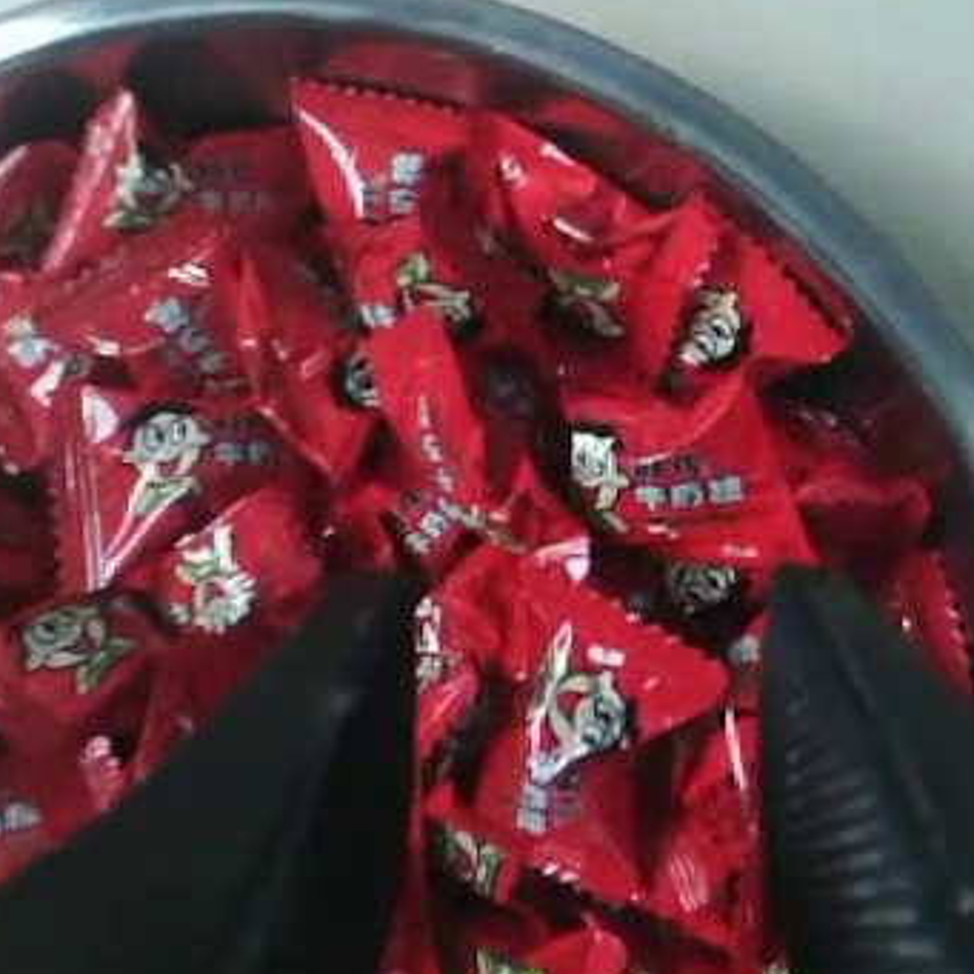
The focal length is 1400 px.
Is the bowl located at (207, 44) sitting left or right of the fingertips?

left

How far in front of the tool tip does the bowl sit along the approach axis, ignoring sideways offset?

10.2 cm

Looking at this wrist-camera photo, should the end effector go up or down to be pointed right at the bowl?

up

